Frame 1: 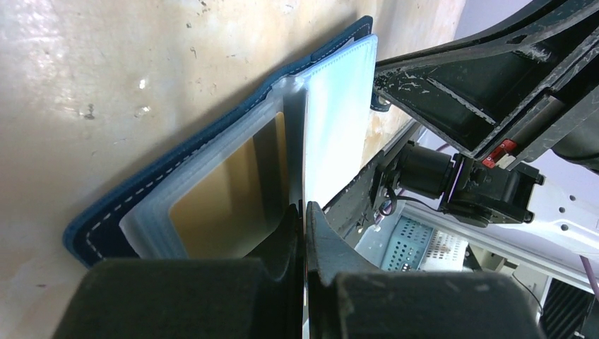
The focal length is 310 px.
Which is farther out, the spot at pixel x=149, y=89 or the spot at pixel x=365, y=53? the spot at pixel x=365, y=53
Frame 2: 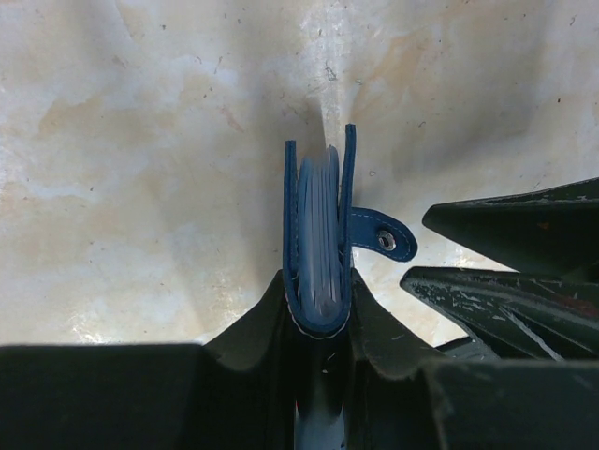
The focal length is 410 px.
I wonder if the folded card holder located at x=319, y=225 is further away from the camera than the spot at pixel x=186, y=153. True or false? false
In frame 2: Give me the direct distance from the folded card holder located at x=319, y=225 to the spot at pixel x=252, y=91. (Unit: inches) 2.5 inches
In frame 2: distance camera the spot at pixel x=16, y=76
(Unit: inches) 4.7 inches
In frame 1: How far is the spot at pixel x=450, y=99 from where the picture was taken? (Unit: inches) 7.3 inches
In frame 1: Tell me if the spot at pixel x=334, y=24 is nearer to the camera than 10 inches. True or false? true
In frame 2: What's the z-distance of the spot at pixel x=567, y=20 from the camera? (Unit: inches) 6.3 inches
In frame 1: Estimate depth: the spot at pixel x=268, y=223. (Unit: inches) 5.4 inches
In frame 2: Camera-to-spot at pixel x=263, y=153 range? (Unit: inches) 6.0 inches
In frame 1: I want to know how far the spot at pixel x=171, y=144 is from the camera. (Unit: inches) 3.4 inches
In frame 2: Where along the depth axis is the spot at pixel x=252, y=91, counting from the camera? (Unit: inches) 5.5 inches
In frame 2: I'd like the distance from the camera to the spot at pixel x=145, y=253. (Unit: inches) 6.3 inches
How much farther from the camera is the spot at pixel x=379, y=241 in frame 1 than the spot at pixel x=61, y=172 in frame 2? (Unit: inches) 17.4 inches
